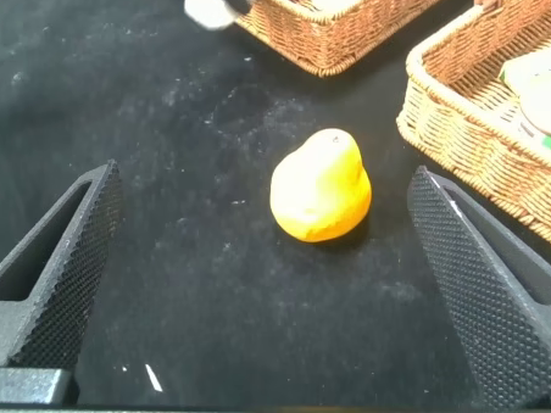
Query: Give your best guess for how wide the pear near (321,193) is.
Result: 7.0 centimetres.
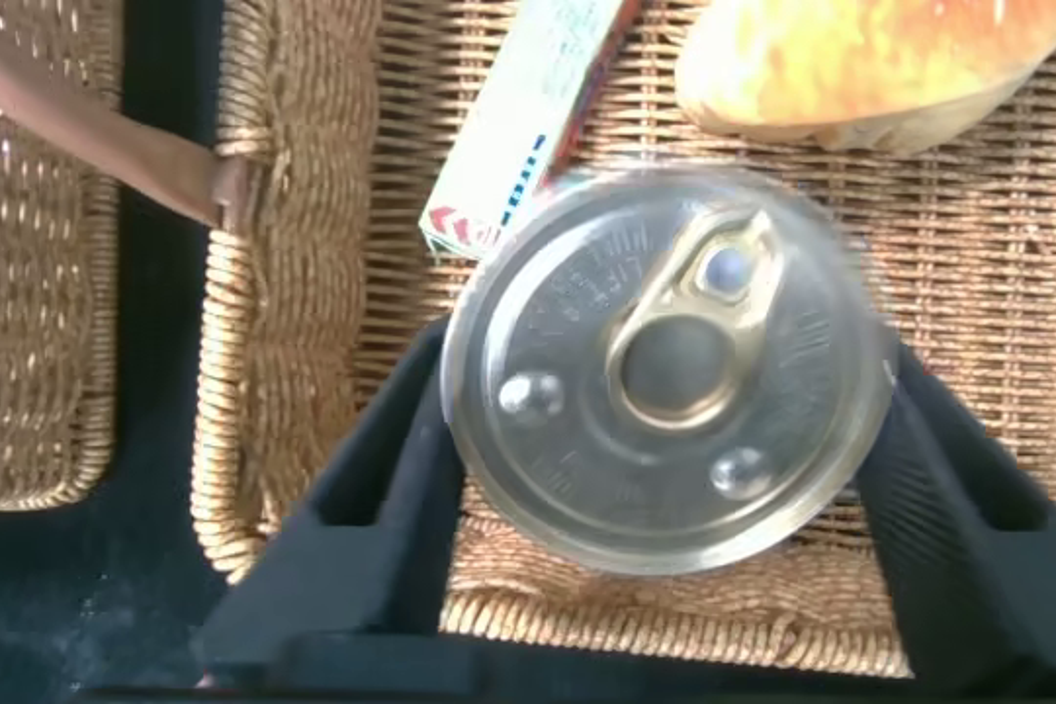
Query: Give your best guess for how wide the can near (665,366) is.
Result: 6.5 centimetres.
